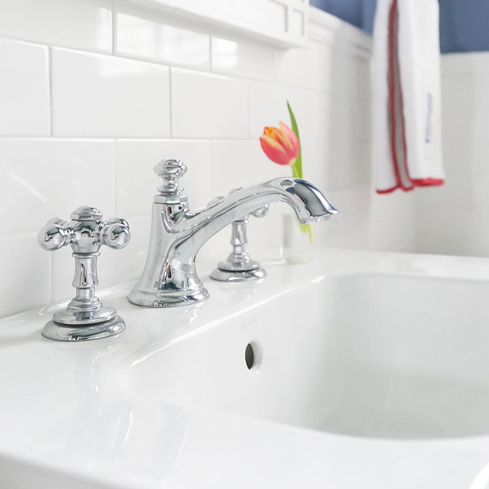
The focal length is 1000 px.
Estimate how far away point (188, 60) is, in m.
1.012
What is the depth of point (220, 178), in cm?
106.1
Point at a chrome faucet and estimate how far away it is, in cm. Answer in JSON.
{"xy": [201, 227], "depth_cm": 88.8}
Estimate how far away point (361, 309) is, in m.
1.016
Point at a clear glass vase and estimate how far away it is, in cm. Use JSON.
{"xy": [295, 242], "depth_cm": 106.6}
